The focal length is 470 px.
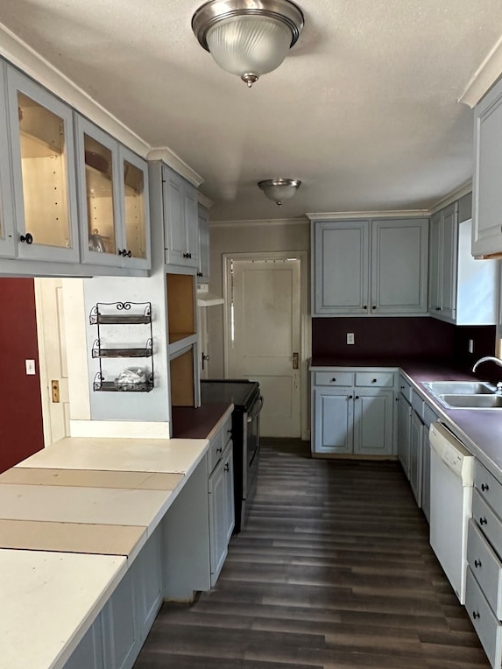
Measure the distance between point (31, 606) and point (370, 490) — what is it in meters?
3.09

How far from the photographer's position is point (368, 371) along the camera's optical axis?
428 cm

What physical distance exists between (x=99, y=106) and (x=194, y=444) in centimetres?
151

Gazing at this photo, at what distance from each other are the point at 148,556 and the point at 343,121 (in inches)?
84.4

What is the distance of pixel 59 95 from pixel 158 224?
0.85 meters

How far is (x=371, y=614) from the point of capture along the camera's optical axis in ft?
7.74

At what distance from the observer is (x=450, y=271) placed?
364 cm

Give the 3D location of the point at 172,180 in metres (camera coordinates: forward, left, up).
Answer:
(2.51, 0.41, 0.81)

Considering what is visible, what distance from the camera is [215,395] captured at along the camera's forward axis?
3465mm

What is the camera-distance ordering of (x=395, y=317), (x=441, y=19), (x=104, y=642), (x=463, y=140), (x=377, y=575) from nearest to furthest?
(x=441, y=19) → (x=104, y=642) → (x=463, y=140) → (x=377, y=575) → (x=395, y=317)

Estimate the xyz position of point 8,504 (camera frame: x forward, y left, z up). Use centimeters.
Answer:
(166, 85, -59)

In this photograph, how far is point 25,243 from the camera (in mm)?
1354

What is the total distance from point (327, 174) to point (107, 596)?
99.6 inches

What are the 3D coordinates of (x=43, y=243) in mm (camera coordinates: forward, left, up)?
(1461, 636, 278)

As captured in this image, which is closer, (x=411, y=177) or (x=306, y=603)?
(x=306, y=603)

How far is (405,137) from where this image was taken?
2212 mm

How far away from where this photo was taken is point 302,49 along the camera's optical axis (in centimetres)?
140

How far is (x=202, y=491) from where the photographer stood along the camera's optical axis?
7.87 ft

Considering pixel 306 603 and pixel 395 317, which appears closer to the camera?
pixel 306 603

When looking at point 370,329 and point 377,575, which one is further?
point 370,329

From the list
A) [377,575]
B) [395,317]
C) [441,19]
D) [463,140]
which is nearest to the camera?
[441,19]

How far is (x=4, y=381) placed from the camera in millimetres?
3664

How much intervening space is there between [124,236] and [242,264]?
10.0 feet
